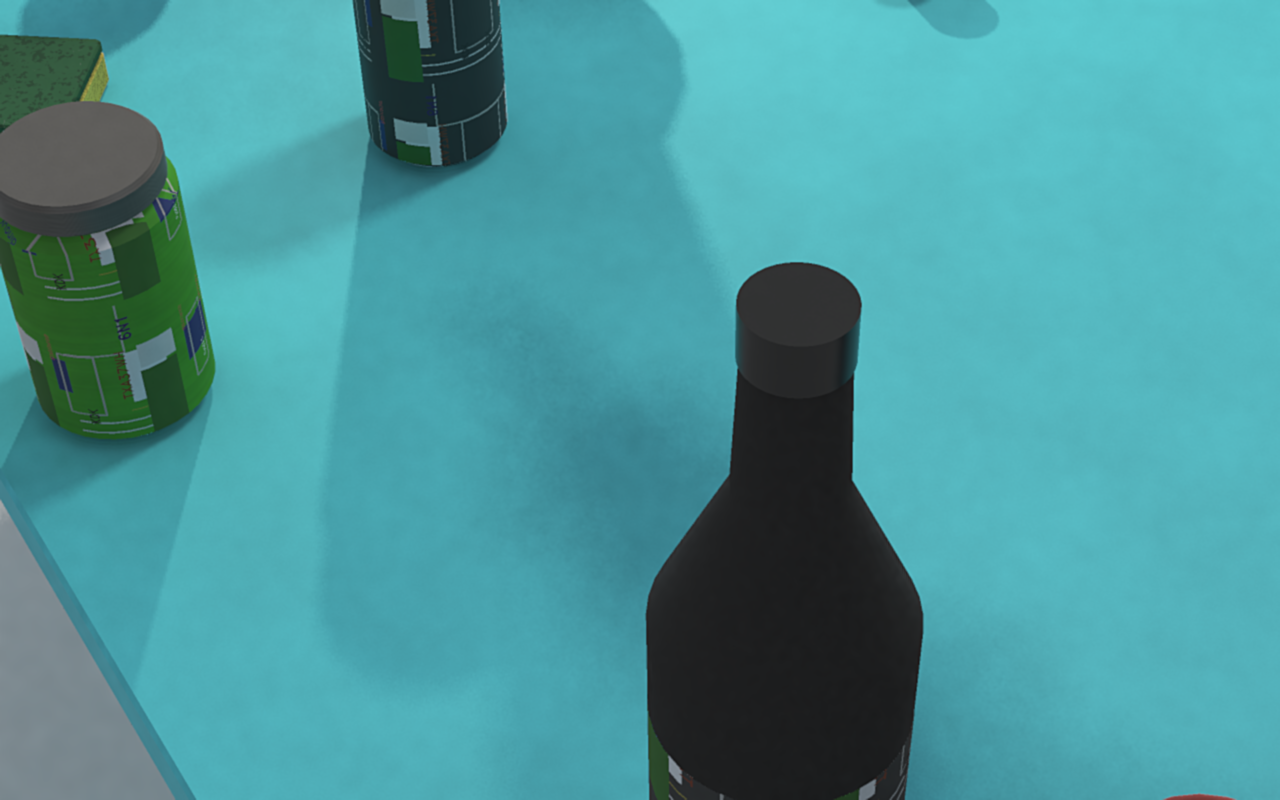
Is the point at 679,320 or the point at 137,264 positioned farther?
the point at 679,320

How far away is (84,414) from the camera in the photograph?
91.8 centimetres

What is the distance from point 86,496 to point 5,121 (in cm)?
22.7

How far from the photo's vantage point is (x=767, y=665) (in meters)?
0.589

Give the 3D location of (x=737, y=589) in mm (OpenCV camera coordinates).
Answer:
(25, 49, 585)

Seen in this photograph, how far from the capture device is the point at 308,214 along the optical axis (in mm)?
1036

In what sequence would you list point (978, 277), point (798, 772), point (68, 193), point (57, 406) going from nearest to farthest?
point (798, 772) < point (68, 193) < point (57, 406) < point (978, 277)

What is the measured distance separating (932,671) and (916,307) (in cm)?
20.0

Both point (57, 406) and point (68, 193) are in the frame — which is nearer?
point (68, 193)

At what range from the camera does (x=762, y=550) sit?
0.578 m

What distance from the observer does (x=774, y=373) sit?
0.539 meters

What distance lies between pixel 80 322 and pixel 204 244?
0.148m

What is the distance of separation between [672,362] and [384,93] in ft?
0.625

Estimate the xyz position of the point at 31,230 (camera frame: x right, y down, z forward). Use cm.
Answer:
(-22.9, -6.4, 85.5)

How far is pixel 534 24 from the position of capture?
1.138 metres

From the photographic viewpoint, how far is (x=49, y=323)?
885 millimetres

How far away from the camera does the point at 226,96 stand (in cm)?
110.0
